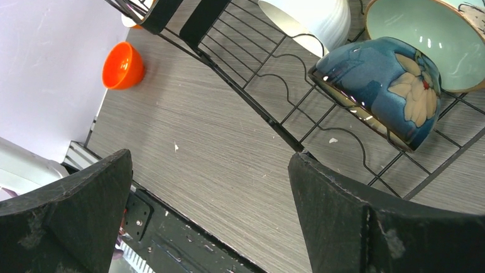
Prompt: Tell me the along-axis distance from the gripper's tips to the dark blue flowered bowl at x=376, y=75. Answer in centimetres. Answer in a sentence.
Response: Counting only the direction the gripper points, the dark blue flowered bowl at x=376, y=75 is ahead of the jaw tips by 8.7 cm.

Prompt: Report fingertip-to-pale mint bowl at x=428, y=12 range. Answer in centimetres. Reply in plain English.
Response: Straight-line range from the fingertips to the pale mint bowl at x=428, y=12: 24.8 cm.

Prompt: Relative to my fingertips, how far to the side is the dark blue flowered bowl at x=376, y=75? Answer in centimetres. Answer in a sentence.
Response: The left-right offset of the dark blue flowered bowl at x=376, y=75 with respect to the end effector is 13.2 cm to the right.

